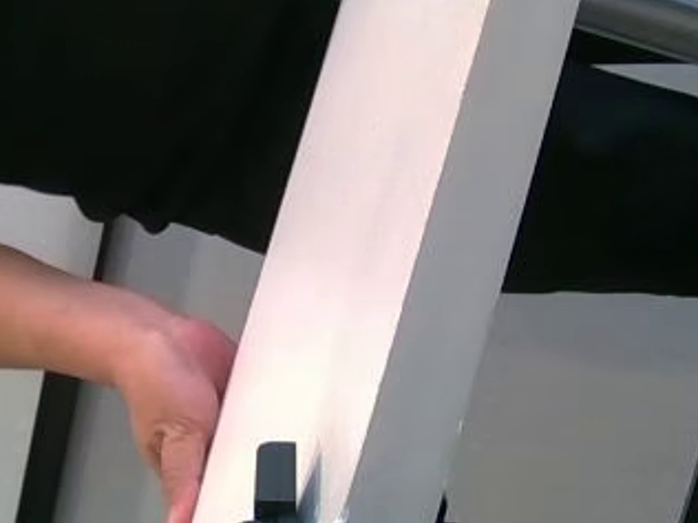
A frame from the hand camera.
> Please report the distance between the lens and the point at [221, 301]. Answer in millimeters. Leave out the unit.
1241
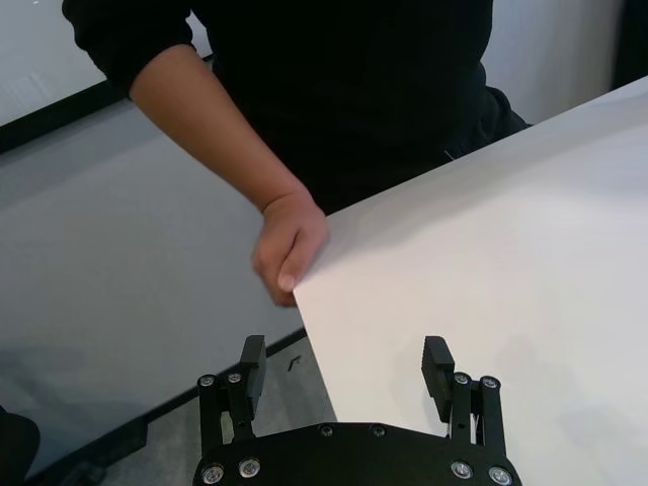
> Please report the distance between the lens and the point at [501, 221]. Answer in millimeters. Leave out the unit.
337
